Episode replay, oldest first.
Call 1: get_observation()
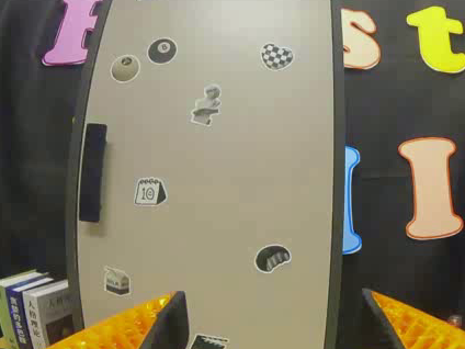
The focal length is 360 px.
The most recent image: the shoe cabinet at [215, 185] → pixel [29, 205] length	30.6 in
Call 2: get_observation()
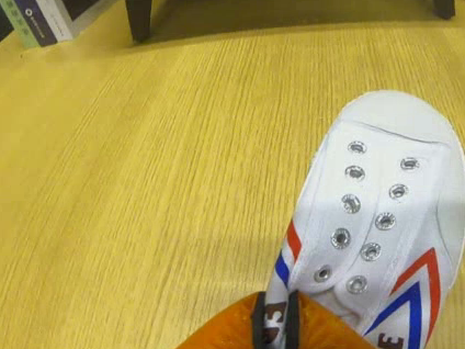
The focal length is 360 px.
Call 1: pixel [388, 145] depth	37.5 in
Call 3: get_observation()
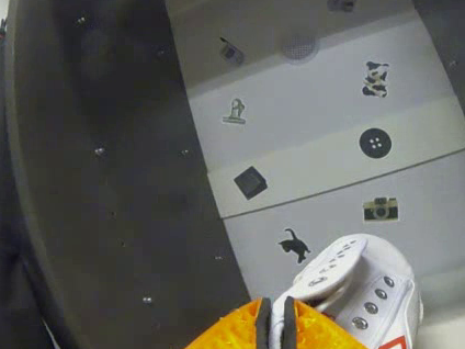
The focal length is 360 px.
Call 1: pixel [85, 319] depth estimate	18.5 in
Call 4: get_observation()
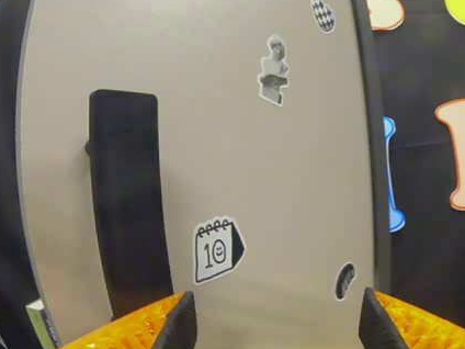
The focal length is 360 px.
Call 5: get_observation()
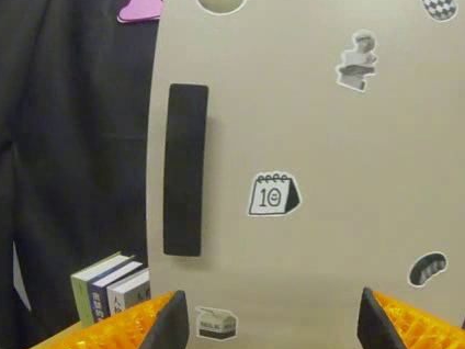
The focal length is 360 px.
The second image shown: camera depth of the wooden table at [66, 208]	9.5 in
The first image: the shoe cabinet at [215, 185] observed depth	18.7 in
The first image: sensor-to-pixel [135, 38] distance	19.6 in
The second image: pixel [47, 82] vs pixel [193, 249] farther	Pixel [47, 82]
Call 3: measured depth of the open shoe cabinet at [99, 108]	13.2 in
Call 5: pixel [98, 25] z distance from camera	36.1 in
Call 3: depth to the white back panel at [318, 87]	17.0 in
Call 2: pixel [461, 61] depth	9.2 in
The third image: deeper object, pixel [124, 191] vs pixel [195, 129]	Pixel [195, 129]
